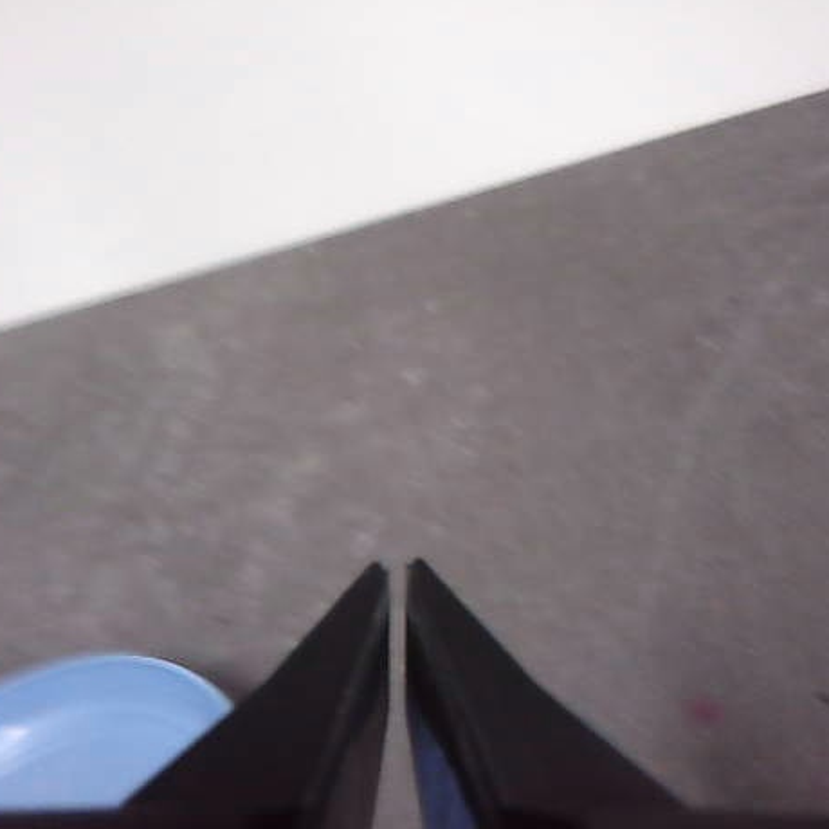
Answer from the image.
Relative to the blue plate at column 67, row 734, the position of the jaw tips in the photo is higher.
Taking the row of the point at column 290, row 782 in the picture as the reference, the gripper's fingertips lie above it.
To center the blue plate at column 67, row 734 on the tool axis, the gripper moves 13 cm left and 18 cm down.
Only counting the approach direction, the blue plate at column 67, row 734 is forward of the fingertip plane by 16 cm.
